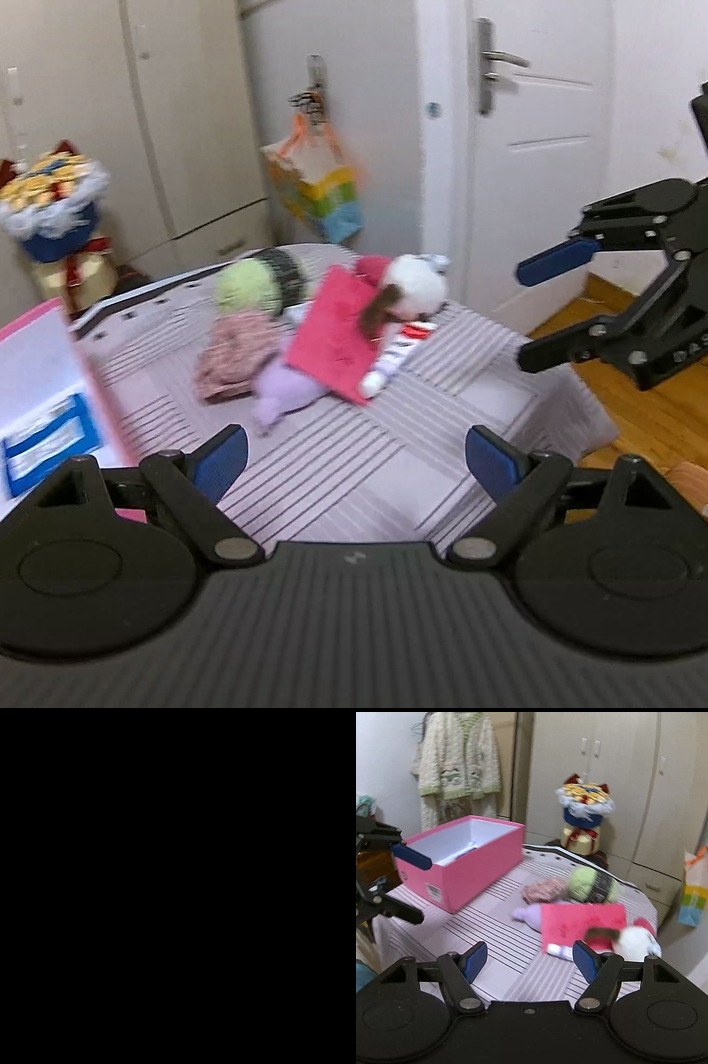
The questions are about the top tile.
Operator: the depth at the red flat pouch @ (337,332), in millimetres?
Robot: 409
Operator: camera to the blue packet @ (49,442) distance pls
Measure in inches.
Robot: 12.1
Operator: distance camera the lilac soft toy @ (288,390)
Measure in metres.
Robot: 0.356
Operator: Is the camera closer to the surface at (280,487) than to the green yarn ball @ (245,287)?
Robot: Yes.
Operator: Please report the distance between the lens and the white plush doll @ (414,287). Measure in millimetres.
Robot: 432
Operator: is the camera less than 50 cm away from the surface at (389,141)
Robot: No.
